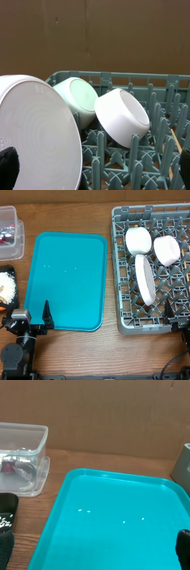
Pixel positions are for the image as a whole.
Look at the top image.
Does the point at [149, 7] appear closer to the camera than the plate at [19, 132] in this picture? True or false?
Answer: false
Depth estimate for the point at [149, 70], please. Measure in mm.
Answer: 586 millimetres
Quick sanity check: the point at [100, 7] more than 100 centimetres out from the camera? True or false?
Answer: false
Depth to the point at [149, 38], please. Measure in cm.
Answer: 54.7 centimetres
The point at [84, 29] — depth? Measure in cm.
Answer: 57.3 centimetres
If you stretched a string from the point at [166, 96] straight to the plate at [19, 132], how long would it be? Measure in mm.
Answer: 425 millimetres
